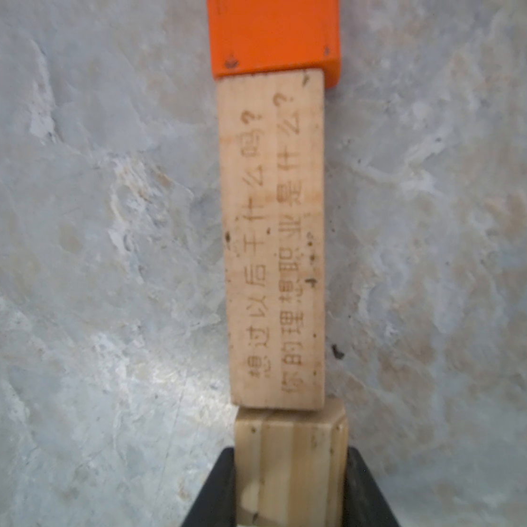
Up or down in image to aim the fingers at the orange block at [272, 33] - Up
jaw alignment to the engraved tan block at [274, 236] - Left by 0.5 cm; up by 6.3 cm
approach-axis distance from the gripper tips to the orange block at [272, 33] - 2.4 cm
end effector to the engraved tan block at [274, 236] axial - 1.1 cm
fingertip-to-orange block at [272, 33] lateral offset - Left by 0.5 cm
